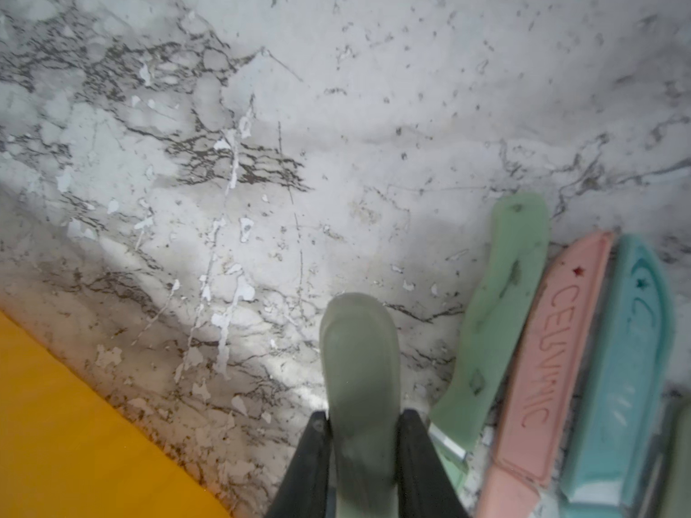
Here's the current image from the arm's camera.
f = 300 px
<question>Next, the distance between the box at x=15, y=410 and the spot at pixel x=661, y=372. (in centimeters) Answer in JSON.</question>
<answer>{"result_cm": 23.0}</answer>
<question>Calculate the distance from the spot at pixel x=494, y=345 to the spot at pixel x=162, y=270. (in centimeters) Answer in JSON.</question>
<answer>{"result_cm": 14.4}</answer>
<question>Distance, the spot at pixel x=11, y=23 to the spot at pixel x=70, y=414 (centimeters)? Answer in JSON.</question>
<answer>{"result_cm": 18.0}</answer>
